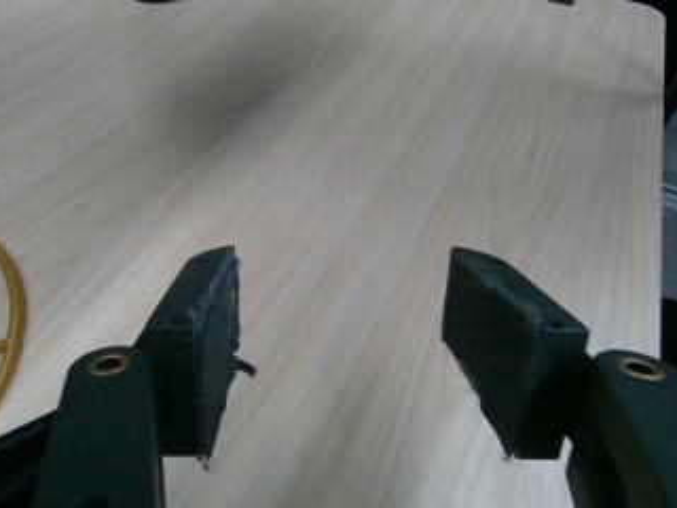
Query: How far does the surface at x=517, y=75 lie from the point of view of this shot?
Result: 33.1 cm
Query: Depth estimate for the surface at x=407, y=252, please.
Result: 21.7 cm
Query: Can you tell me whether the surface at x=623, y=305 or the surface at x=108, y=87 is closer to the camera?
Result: the surface at x=623, y=305
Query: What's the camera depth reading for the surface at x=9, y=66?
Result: 28.8 cm
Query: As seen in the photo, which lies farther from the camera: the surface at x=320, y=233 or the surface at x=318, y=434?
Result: the surface at x=320, y=233
